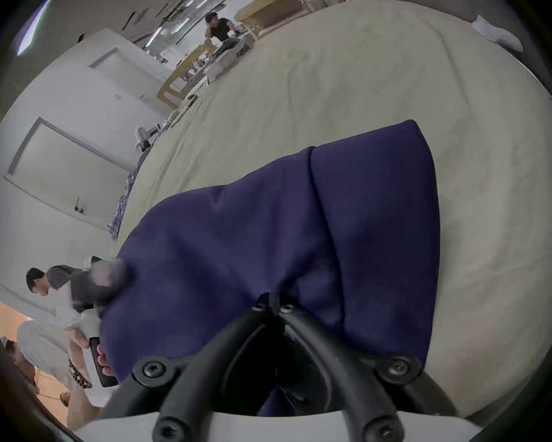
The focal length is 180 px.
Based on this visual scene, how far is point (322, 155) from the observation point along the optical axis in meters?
0.104

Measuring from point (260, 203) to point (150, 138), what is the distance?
1396mm

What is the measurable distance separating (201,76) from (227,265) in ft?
7.533

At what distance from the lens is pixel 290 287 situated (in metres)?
0.100

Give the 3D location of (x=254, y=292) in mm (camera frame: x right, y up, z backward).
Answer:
(-15, -50, -118)

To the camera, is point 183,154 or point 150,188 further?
point 150,188

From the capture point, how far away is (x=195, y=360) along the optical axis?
50 mm

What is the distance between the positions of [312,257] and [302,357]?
0.172ft

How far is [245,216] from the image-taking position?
129 mm

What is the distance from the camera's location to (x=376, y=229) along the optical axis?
8.1cm

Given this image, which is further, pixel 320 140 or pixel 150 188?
pixel 150 188

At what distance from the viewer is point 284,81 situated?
201 mm

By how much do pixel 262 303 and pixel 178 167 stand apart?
33.3 cm

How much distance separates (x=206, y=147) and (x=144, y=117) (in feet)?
9.779

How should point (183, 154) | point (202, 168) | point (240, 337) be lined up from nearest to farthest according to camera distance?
point (240, 337) < point (202, 168) < point (183, 154)

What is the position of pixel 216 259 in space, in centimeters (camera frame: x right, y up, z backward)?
(-5.0, -3.2, -14.0)

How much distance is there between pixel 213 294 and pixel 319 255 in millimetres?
96

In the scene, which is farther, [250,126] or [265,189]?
[250,126]

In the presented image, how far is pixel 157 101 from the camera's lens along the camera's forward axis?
7.165 feet

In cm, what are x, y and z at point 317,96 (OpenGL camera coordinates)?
(4.4, 13.1, -15.3)

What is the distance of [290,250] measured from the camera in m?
0.102

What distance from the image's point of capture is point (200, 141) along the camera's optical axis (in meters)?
0.289

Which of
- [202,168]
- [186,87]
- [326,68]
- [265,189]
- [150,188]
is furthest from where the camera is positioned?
[186,87]
